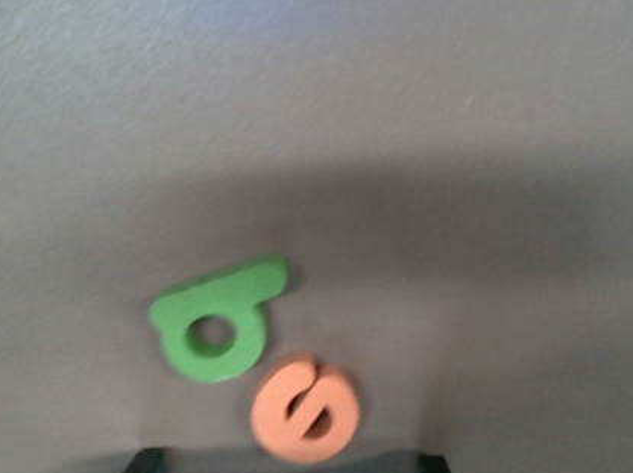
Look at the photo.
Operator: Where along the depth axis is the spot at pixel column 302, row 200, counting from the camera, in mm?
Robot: 138
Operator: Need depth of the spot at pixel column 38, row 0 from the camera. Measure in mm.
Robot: 130
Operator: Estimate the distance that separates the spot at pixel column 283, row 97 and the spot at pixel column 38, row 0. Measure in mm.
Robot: 56
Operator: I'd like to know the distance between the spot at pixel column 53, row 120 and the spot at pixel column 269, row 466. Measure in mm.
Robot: 100
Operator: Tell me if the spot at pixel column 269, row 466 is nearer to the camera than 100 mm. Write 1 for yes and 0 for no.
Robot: 0
